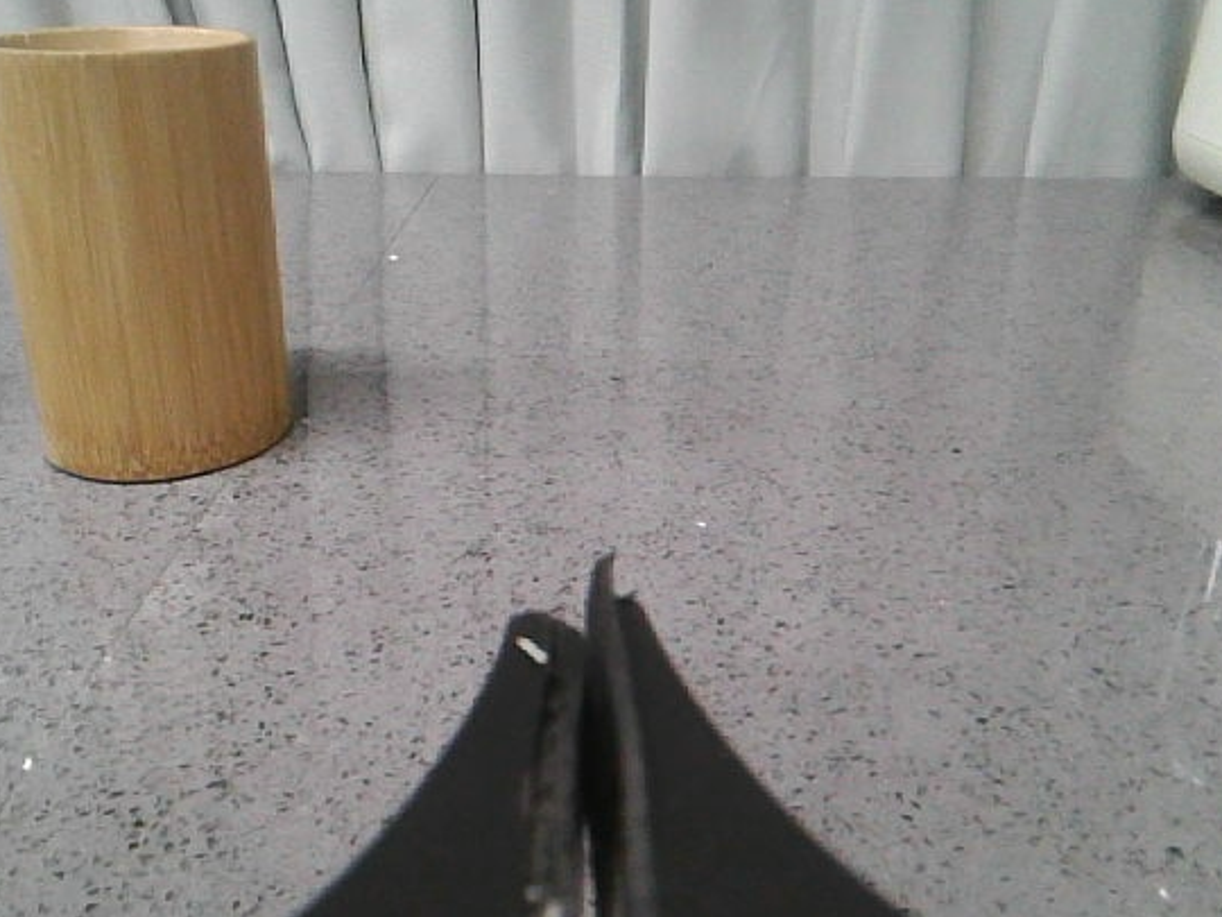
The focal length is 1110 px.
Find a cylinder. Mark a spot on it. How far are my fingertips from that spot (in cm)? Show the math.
Where the fingertips would meet: pixel (587, 693), depth ≈ 11.7 cm
Cylinder: pixel (139, 245), depth ≈ 32.4 cm
Forward = object depth − fingertip depth = 32.4 − 11.7 = 20.7 cm
Right of the fingertips ≈ -12.4 cm
Down from the fingertips ≈ -7.3 cm
Total distance = √(forward² + right² + down²) = √(20.7² + (-12.4)² + (-7.3)²) = 25.2 cm
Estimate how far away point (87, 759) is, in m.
0.238
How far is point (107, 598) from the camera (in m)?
0.293
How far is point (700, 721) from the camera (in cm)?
8.9
